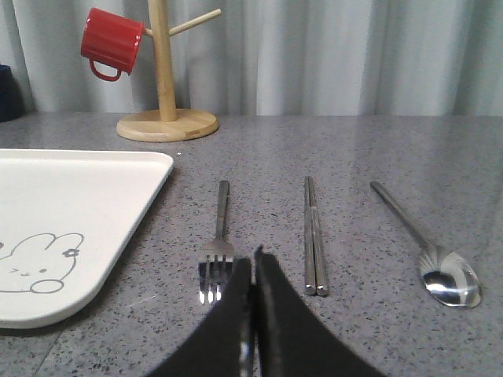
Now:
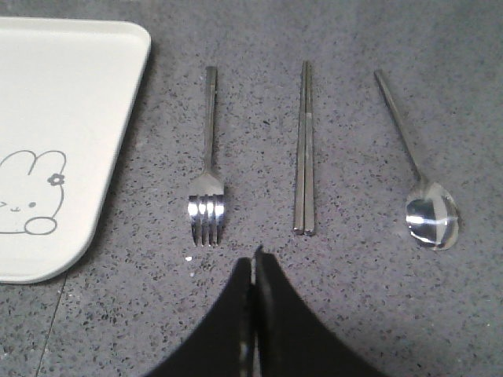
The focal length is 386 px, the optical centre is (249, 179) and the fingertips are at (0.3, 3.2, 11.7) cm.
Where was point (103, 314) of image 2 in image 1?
[95, 363]
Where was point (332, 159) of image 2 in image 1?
[340, 239]
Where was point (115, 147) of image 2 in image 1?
[131, 228]
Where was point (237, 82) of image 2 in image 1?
[247, 190]
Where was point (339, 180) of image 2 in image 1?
[348, 254]
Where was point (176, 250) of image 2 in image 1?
[182, 308]
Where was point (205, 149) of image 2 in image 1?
[216, 230]
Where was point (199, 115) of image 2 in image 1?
[211, 211]
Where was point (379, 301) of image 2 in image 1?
[408, 353]
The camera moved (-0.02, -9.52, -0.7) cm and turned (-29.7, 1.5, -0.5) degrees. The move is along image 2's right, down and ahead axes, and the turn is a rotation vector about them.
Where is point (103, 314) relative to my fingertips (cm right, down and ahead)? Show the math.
Same point in image 1: (95, 363)
Lens distortion: small
Corrected for the turn = (95, 363) rotated by (29.7, -1.5, 0.5) degrees = (98, 150)
Disparity in y = 150 - 314 = -164 px
Pixels from centre = 150 - 179 = -29 px
Depth = (focal length × move down - pixels from centre × move ahead) / disparity = (386 × (-9.52) - (-29) × (-0.7)) / (-164) = (-3674.72 - 20.3) / (-164) = -3695.02 / (-164) = 22.5 cm
Right of the camera = (x - centre x) × depth / focal length = (103 - 249) × 22.5 / 386 = -8.5 cm
Down from the camera = (y - centre y) × depth / focal length = (314 - 179) × 22.5 / 386 = 7.9 cm
Offset = (right, down, depth) - fingertips = (-8.5, 7.9, 22.5) - (0.3, 3.2, 11.7) = (-8.8, 4.7, 10.8) cm
Between the fingers? no
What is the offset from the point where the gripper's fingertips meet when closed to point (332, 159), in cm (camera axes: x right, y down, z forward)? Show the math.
Same point in image 1: (340, 239)
Lens distortion: small
Corrected for the turn = (340, 239) rotated by (29.7, -1.5, 0.5) degrees = (334, 33)
Disparity in y = 33 - 159 = -126 px
Pixels from centre = 33 - 179 = -146 px
Depth = (focal length × move down - pixels from centre × move ahead) / disparity = (386 × (-9.52) - (-146) × (-0.7)) / (-126) = (-3674.72 - 102.2) / (-126) = -3776.92 / (-126) = 30.0 cm
Right of the camera = (x - centre x) × depth / focal length = (332 - 249) × 30.0 / 386 = 6.5 cm
Down from the camera = (y - centre y) × depth / focal length = (159 - 179) × 30.0 / 386 = -1.6 cm
Offset = (right, down, depth) - fingertips = (6.5, -1.6, 30.0) - (0.3, 3.2, 11.7) = (6.2, -4.8, 18.3) cm
Between the fingers? no
